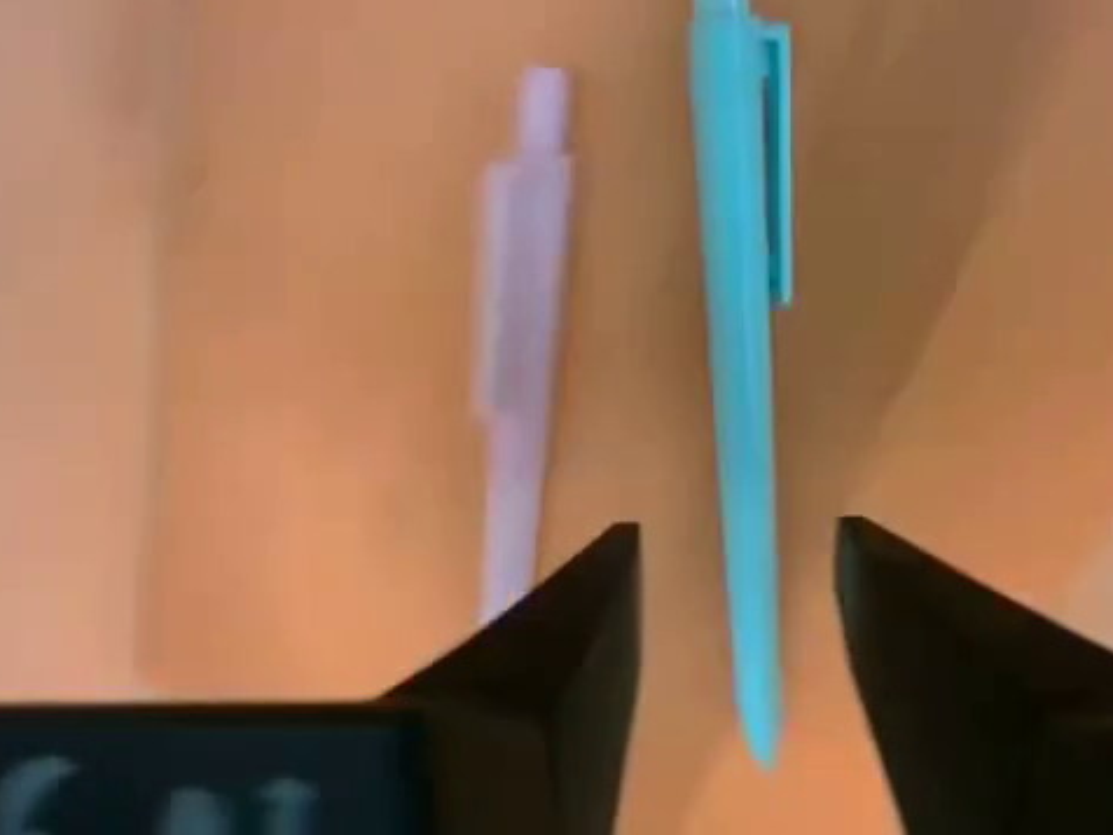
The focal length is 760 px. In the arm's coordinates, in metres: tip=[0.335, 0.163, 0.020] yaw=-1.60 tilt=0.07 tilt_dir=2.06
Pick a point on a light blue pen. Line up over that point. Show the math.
Light blue pen: at (742, 394)
Where the gripper would land: (732, 491)
Gap right in the picture ≈ 0.001 m
Gap up in the picture ≈ 0.018 m
Picture right, in the arm's axes = (cos(yaw), sin(yaw)) = (cos(-1.60), sin(-1.60)) = (-0.029, -1.000)
Picture up, in the arm's axes = (-sin(yaw), cos(yaw)) = (1.000, -0.029)
Move = gap right × picture right + gap up × picture up = 0.001 × (-0.029, -1.000) + 0.018 × (1.000, -0.029) = (0.018, -0.002) m
Target = tip + move = (0.335, 0.163) + (0.018, -0.002) = (0.353, 0.161) m
Distance to move = √(0.018² + (-0.002)²) = 0.018 m
Lined up already (within 0.02 m)? 0.018 < 0.02, so yes
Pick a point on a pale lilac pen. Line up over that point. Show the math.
Pale lilac pen: at (522, 344)
Where the gripper would land: (732, 491)
Gap right in the picture ≈ -0.034 m
Gap up in the picture ≈ 0.025 m
Picture right, in the arm's axes = (cos(yaw), sin(yaw)) = (cos(-1.60), sin(-1.60)) = (-0.029, -1.000)
Picture up, in the arm's axes = (-sin(yaw), cos(yaw)) = (1.000, -0.029)
Move = gap right × picture right + gap up × picture up = -0.034 × (-0.029, -1.000) + 0.025 × (1.000, -0.029) = (0.026, 0.033) m
Target = tip + move = (0.335, 0.163) + (0.026, 0.033) = (0.361, 0.196) m
Distance to move = √(0.026² + 0.033²) = 0.042 m
Lined up already (within 0.02 m)? 0.042 ≥ 0.02, so no
